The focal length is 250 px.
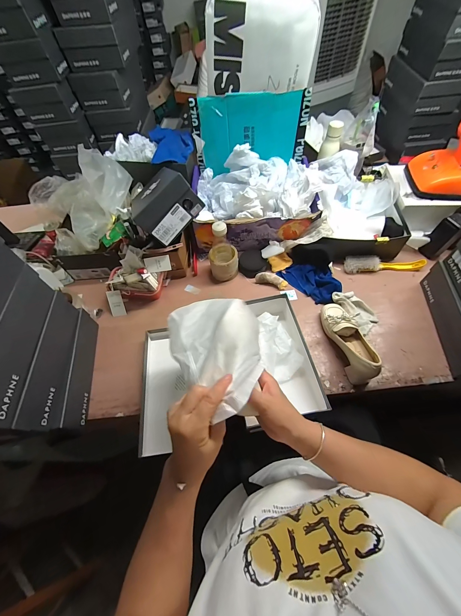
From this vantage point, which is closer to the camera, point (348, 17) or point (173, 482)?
point (173, 482)

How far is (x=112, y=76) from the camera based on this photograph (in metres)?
0.800

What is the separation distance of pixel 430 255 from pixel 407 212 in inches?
7.75

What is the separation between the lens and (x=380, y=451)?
0.346m

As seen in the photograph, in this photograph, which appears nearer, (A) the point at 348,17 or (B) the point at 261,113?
(B) the point at 261,113

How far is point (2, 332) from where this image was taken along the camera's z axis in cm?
43.0

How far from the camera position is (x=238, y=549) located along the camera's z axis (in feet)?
0.848

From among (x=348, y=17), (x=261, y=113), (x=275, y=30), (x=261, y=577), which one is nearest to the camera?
(x=261, y=577)

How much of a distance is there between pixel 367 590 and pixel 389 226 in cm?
83.6

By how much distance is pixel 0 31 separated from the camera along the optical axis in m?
0.665

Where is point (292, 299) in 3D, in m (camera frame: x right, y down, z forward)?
(0.188, -0.027, 0.743)

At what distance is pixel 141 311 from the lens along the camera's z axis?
0.759 metres

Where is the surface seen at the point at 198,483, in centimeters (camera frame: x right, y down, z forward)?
(-4.0, 21.8, 30.5)

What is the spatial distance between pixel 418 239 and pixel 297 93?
561 millimetres

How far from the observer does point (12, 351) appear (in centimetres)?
44.7

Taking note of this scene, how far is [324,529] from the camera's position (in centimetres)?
25.0

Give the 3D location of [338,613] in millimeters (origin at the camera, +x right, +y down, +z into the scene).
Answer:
(81, 229, 184)

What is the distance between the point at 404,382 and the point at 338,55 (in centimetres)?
231.9

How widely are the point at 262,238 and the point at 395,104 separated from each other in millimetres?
818

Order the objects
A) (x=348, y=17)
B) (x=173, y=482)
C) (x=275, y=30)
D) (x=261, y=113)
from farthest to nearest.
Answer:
(x=348, y=17)
(x=261, y=113)
(x=275, y=30)
(x=173, y=482)

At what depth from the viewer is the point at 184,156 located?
0.827 metres

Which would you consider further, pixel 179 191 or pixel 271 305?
pixel 271 305

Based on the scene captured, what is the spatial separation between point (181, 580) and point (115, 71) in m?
1.241
